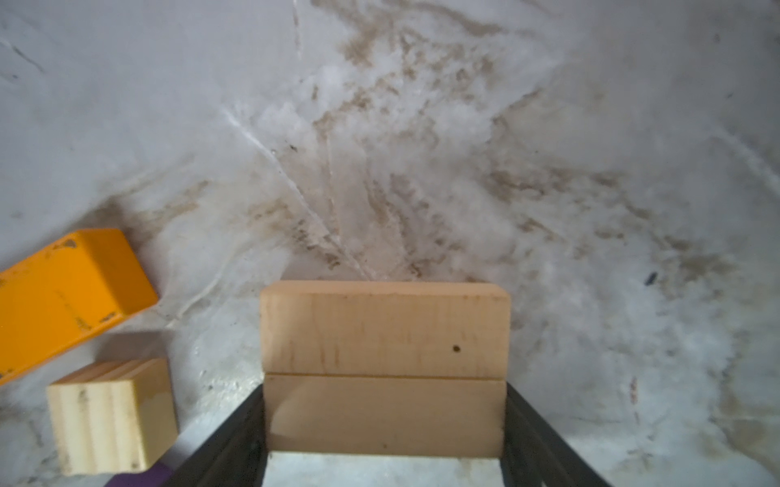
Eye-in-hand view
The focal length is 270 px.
Question: Sideways bump of the tan cube at <109, 403> with the gripper: trailing edge is left or right, camera view?
Answer: Right

Question: Would telling the robot to swing its gripper leftward in the camera frame send it toward it or away from it, with respect to the yellow-orange block at <77, 288>?
Answer: Toward it

Question: If the photo is rotated 90 degrees clockwise, which ends up farther right: the yellow-orange block at <77, 288> or the tan cube at <109, 403>?
Answer: The yellow-orange block

Question: If the screen darkens row by row starting at the top, which of the yellow-orange block at <77, 288> or the tan cube at <109, 403> goes dark first?
Answer: The yellow-orange block

